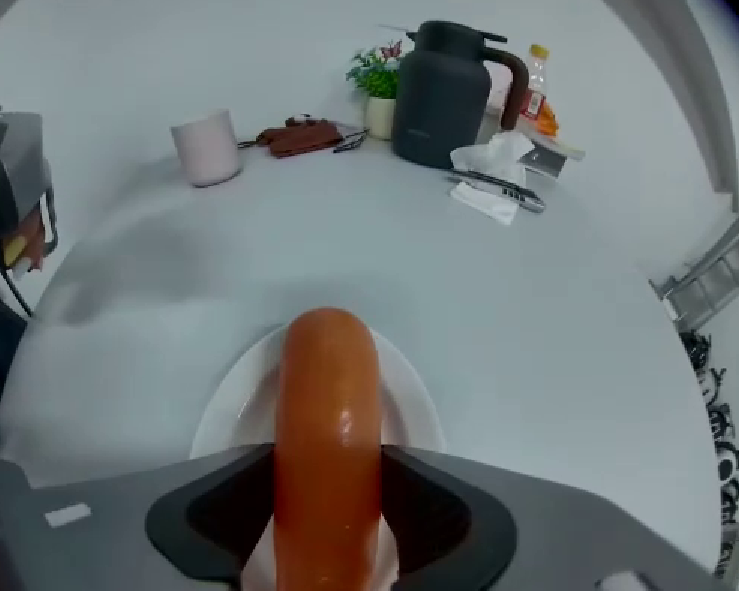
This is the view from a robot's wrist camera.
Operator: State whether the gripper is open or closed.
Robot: Closed around an object
Operator: depth of point <248, 290>
Report lengths in centimetres.
Robot: 15.6cm.
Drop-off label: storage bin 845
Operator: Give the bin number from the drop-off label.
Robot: Bin 845
Operator: Does the small white plate at <411, 378> appear deeper in the image than the orange sausage at <329, 452>?
Robot: Yes.
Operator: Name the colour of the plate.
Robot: The plate is white.
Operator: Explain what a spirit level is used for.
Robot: A spirit level is used to check whether a surface is perfectly horizontal or vertical.
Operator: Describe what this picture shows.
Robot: A gripper holds a sausage-shaped object above a plate on a table, with a cup, a jug, a small potted plant and other items further back.
